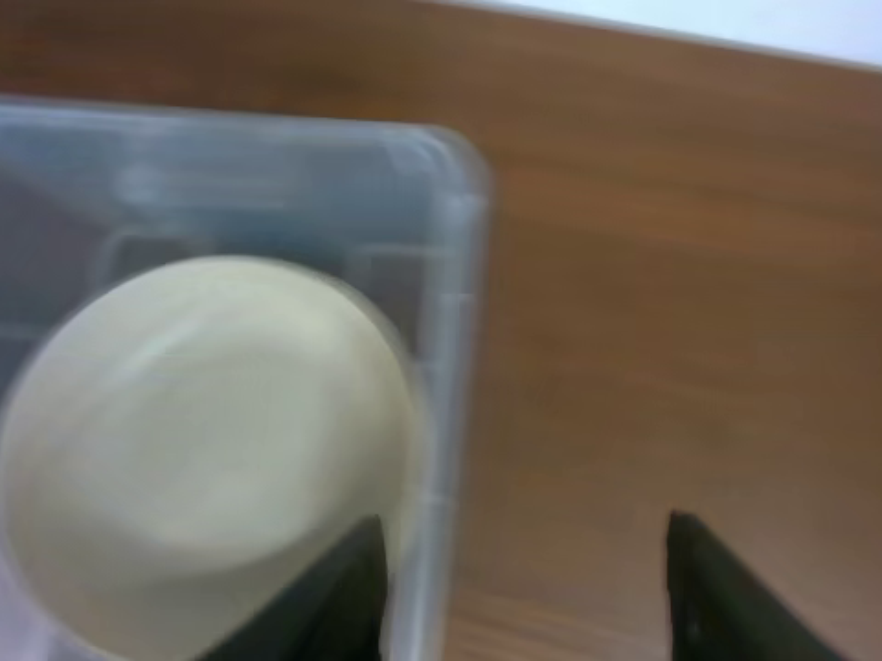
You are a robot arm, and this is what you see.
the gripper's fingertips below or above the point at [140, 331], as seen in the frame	below
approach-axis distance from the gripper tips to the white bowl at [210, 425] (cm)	22.7
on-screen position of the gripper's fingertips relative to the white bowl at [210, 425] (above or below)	below
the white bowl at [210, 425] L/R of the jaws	left
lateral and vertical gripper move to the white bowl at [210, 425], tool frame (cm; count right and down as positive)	(-18.3, 12.9)
